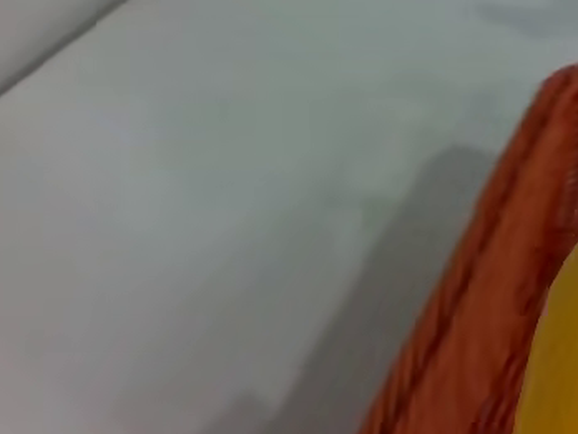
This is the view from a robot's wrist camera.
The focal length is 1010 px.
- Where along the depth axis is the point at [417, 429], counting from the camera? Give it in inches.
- ~13.1 in.
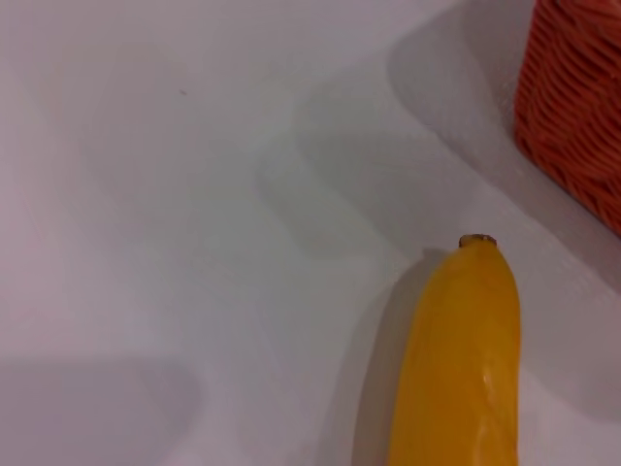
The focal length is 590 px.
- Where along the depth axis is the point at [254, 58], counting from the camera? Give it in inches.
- ~11.2 in.
